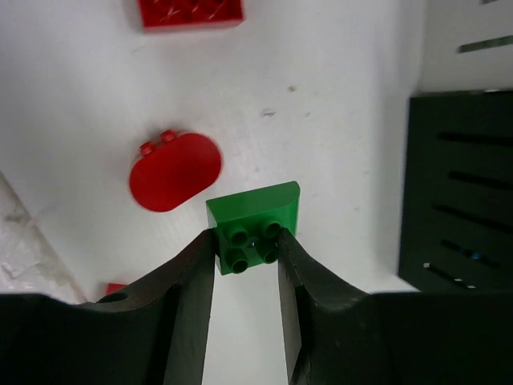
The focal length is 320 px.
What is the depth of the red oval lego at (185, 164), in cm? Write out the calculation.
Real size ~ 6.1 cm
Endpoints: (134, 197), (216, 146)
Apparent size = sqrt((216 - 134)**2 + (197 - 146)**2) = 97 px
Distance from the camera = focal length * real size / apparent size = 320 * 6.1 / 97 = 20.1 cm
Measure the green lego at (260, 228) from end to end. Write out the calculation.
Real size ~ 4.0 cm
Endpoints: (217, 238), (297, 220)
Apparent size = sqrt((297 - 217)**2 + (238 - 220)**2) = 82 px
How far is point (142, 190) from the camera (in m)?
0.199
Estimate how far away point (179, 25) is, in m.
0.191
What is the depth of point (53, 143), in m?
0.202
